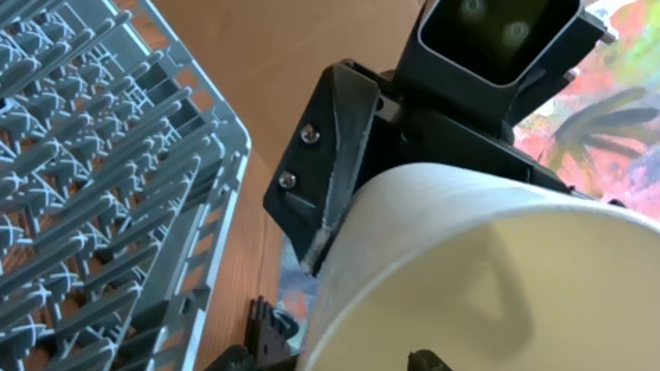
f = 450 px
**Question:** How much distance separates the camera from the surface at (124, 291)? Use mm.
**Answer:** 324

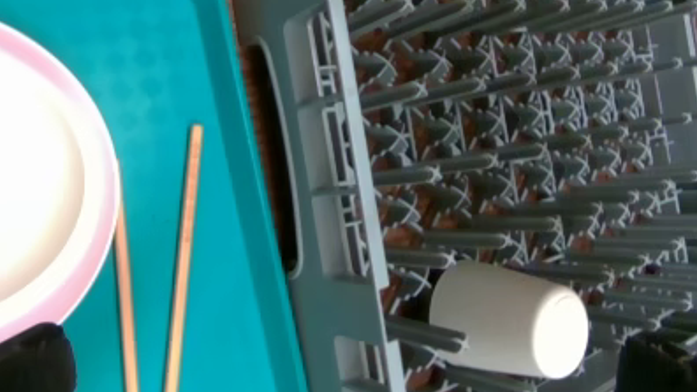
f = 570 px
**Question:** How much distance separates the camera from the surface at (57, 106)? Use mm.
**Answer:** 302

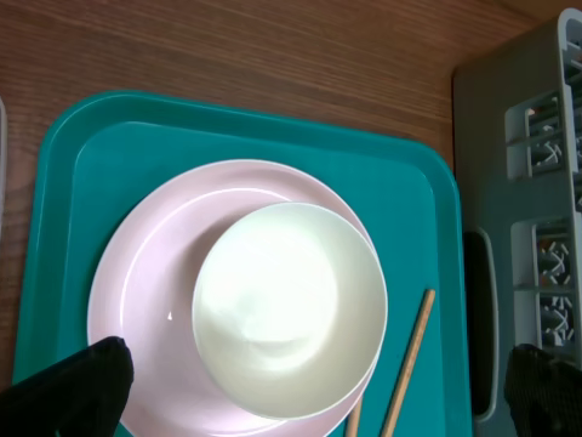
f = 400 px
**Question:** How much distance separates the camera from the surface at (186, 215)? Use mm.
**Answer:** 247

